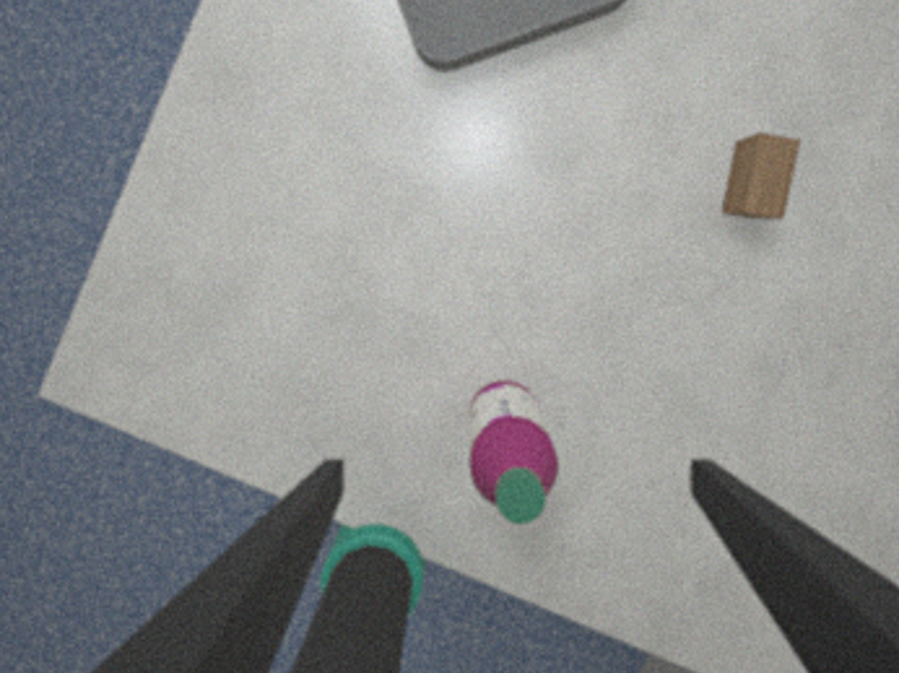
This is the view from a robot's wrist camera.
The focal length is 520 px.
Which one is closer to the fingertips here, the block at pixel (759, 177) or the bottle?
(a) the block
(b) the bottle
b
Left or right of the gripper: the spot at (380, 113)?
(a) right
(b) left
b
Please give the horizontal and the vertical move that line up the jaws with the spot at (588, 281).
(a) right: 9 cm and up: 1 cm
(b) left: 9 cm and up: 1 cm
a
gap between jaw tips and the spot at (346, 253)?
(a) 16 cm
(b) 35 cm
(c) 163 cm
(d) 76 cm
b
